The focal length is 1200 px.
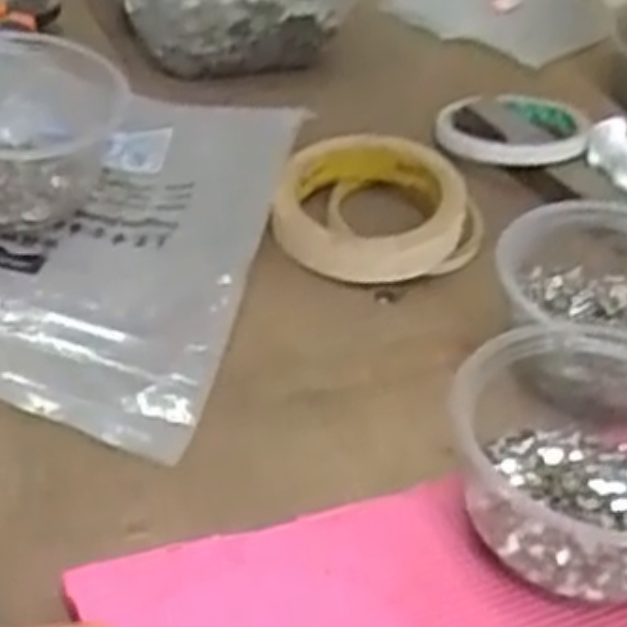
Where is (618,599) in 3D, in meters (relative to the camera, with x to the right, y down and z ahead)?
(0.114, 0.108, 0.464)

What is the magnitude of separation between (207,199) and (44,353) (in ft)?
0.43

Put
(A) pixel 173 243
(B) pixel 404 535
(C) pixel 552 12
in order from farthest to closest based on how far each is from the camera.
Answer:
(C) pixel 552 12
(A) pixel 173 243
(B) pixel 404 535

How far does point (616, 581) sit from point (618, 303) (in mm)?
166

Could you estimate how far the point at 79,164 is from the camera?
619 mm

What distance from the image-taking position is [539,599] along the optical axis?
465 mm

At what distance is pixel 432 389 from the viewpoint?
0.56 meters

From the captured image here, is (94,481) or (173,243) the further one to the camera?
(173,243)

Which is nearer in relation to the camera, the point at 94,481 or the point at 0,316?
the point at 94,481

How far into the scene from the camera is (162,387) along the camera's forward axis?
0.53m

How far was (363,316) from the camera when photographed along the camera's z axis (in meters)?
0.60

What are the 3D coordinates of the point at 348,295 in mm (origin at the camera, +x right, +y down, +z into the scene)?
(17, -9, 614)

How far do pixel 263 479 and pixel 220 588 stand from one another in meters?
0.06

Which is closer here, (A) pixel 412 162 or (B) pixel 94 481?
(B) pixel 94 481

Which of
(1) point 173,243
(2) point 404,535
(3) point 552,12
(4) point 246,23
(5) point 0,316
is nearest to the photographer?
(2) point 404,535

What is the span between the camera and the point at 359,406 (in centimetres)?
54.3

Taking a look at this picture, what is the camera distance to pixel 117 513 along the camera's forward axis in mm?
475

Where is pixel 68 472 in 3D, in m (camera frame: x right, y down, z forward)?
(-0.101, 0.065, 0.485)

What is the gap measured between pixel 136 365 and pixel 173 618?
5.74 inches

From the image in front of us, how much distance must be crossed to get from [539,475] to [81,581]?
0.604 ft

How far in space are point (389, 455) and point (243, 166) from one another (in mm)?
195

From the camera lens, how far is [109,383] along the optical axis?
53.0 cm

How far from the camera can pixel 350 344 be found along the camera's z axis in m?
0.59
